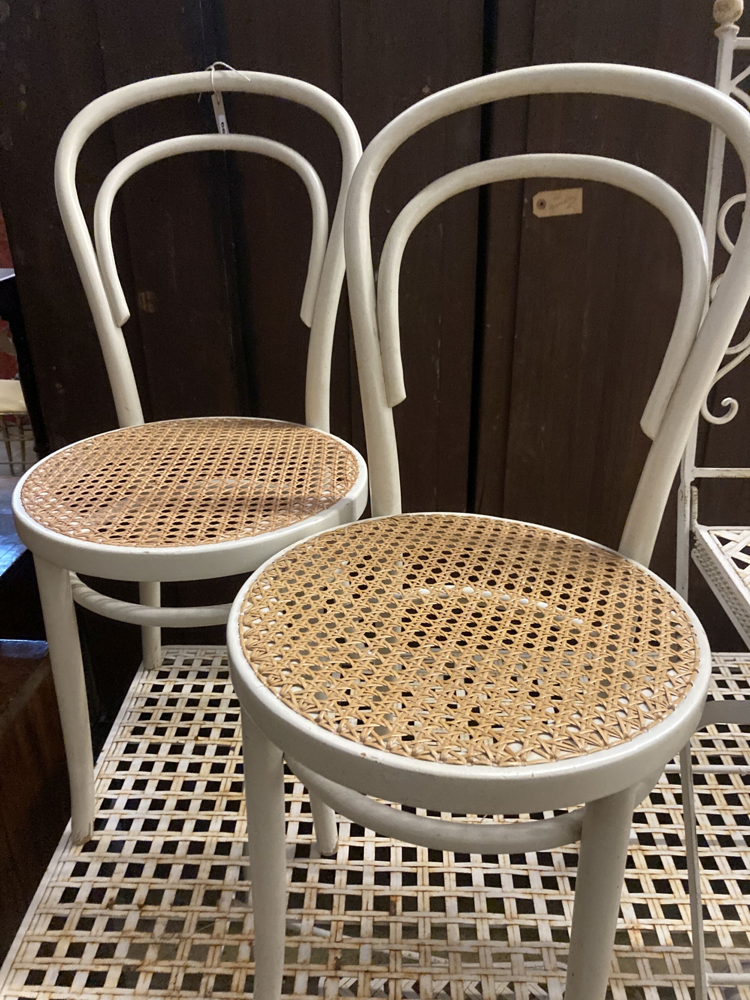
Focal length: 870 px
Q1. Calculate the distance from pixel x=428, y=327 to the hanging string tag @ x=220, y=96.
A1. 40.9 centimeters

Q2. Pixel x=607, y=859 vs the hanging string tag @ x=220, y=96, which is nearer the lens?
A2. pixel x=607, y=859

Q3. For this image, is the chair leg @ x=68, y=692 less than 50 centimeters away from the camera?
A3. no

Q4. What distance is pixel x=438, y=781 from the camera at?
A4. 62.8 centimeters

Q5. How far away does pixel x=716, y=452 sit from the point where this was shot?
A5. 131.6 centimeters

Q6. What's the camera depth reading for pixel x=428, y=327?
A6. 125.5 centimeters

